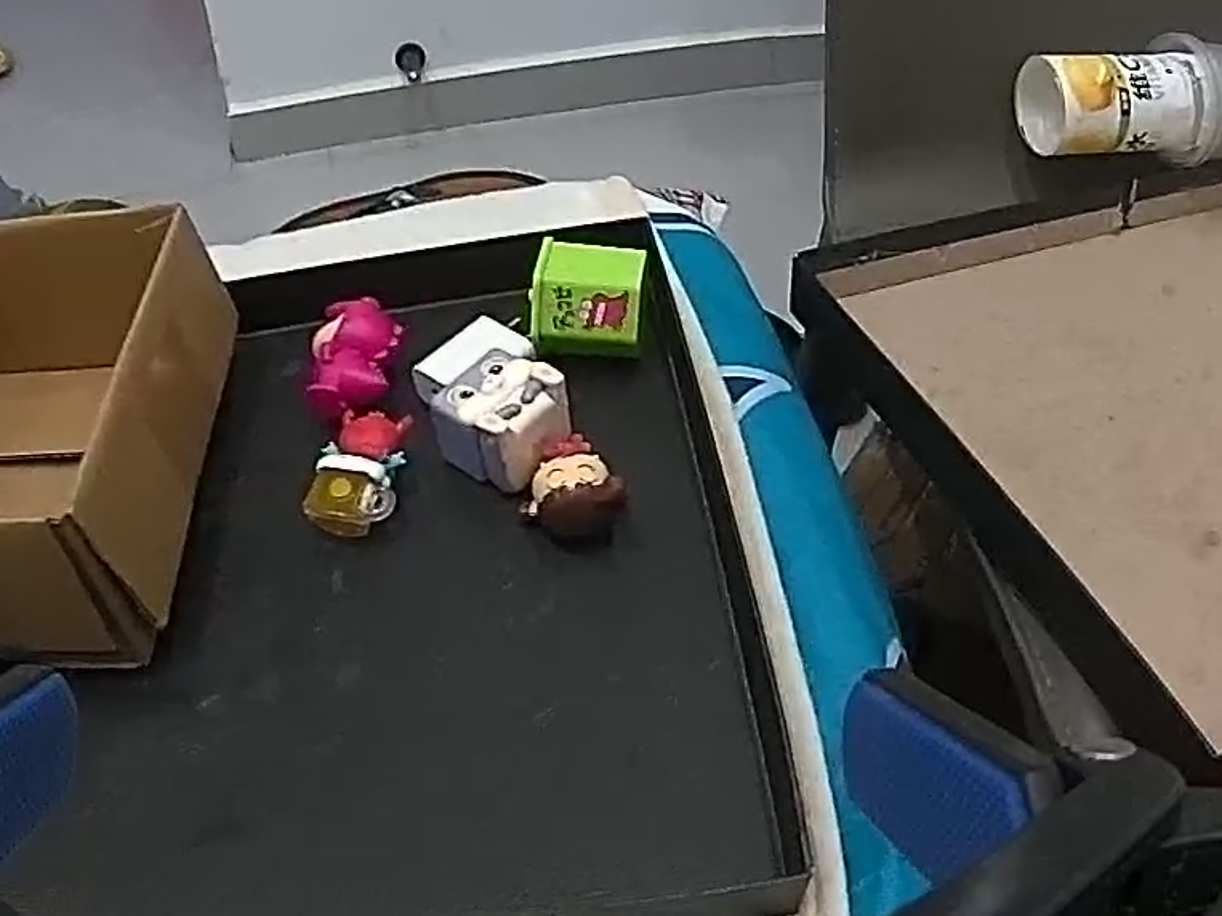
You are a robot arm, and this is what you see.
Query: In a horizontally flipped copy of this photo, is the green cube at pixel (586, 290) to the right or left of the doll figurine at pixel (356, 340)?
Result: left
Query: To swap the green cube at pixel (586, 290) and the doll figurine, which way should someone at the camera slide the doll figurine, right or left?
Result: right
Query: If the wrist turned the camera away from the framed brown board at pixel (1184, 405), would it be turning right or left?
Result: left
